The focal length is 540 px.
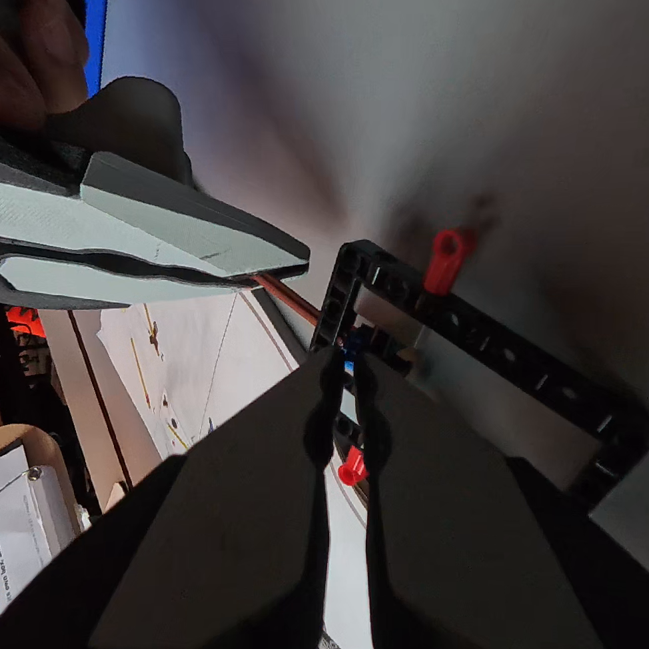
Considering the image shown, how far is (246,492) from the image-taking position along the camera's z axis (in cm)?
8.5

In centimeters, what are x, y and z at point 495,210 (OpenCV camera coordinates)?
(4.5, -2.8, 14.3)

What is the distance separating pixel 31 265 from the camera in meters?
0.180

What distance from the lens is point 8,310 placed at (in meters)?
2.137

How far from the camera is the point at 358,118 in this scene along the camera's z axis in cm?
18.4

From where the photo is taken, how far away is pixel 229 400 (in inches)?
10.80

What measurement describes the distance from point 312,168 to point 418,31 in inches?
2.37

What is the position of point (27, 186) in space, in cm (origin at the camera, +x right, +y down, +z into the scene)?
(-7.3, -3.2, 14.4)

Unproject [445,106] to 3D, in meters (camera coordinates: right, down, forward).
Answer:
(0.034, -0.057, 0.155)

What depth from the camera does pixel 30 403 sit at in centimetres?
192.6

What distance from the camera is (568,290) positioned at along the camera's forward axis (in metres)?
0.127

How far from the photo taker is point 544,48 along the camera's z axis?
0.426ft

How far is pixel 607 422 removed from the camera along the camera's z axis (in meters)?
0.111
